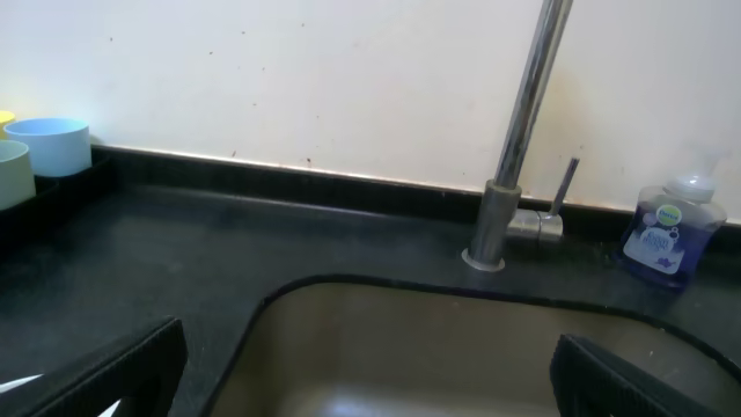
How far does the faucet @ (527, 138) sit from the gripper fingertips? 32.9 centimetres
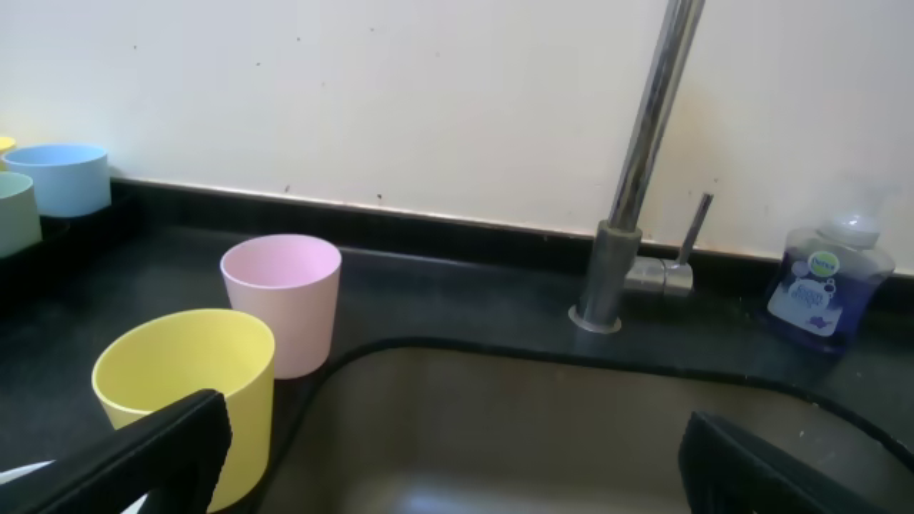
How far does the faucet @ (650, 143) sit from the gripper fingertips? 32.8 centimetres
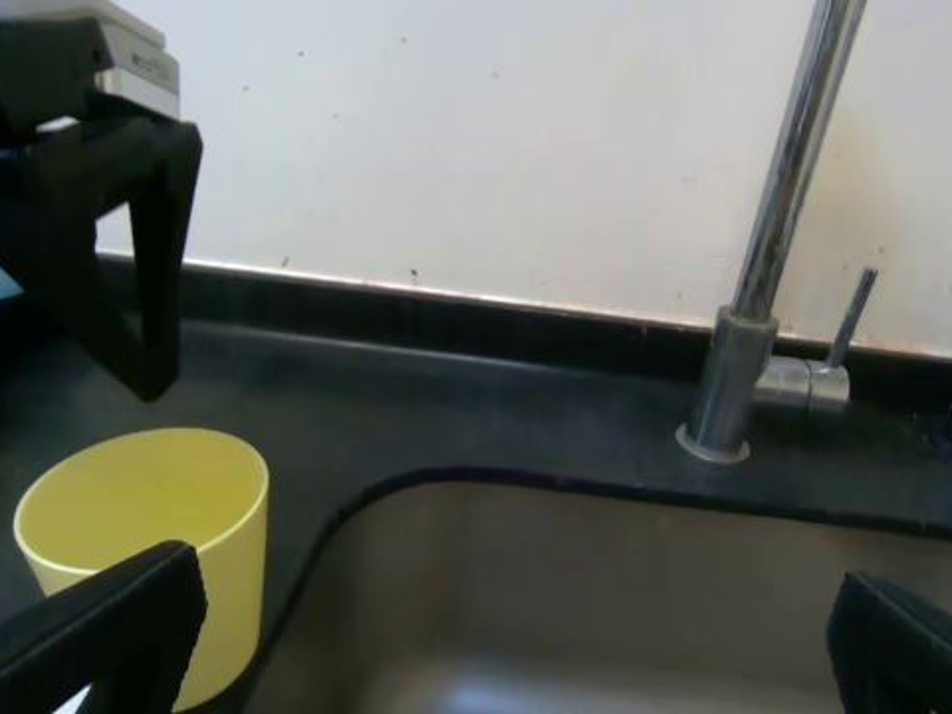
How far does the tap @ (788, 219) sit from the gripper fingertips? 32.7 centimetres
